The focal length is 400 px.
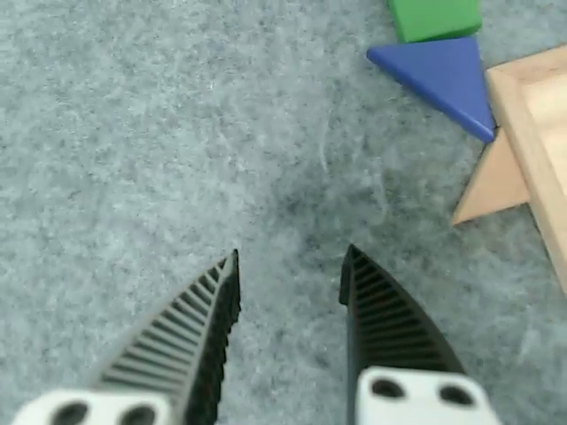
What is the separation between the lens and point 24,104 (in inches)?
7.97

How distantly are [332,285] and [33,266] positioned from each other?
14.1cm

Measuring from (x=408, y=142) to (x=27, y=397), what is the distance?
8.33 inches

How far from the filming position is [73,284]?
0.188m

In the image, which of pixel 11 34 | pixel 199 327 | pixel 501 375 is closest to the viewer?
pixel 199 327

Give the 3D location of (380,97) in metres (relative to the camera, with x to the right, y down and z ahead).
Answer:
(0.046, -0.055, 0.189)

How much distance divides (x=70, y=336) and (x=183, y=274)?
0.059 metres

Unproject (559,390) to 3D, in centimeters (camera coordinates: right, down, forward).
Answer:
(11.7, 7.5, 16.8)

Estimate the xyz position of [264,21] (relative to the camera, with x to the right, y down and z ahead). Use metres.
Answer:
(-0.009, -0.095, 0.200)

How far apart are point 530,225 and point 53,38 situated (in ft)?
0.816

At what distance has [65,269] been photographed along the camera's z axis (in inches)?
7.45

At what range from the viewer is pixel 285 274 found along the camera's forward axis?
18.1 cm

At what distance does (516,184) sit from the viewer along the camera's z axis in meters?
0.173

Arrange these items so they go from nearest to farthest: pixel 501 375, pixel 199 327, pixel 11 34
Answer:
1. pixel 199 327
2. pixel 501 375
3. pixel 11 34

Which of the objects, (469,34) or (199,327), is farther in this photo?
(469,34)

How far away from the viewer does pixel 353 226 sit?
0.182m

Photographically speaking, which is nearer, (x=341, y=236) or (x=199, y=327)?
(x=199, y=327)

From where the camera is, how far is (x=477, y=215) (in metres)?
0.173

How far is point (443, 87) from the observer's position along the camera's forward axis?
180 millimetres

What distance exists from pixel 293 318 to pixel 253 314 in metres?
0.018

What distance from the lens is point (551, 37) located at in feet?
0.617

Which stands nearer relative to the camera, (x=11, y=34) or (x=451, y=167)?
(x=451, y=167)
